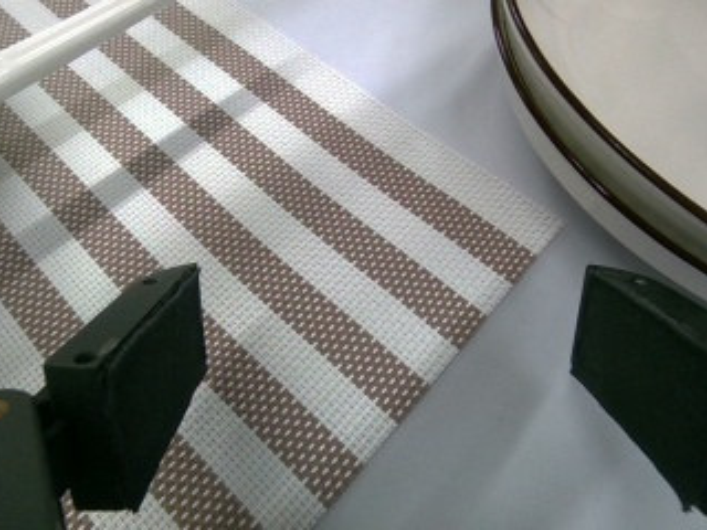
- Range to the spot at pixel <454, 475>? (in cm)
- 10.1 centimeters
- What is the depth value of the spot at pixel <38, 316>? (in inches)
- 4.5 inches
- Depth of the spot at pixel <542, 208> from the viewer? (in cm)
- 13.2 centimeters
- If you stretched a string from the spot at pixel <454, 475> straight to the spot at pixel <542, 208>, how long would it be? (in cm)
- 7.4 centimeters
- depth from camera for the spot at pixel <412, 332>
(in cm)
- 11.5 centimeters
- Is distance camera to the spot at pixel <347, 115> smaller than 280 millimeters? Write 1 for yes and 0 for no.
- 1
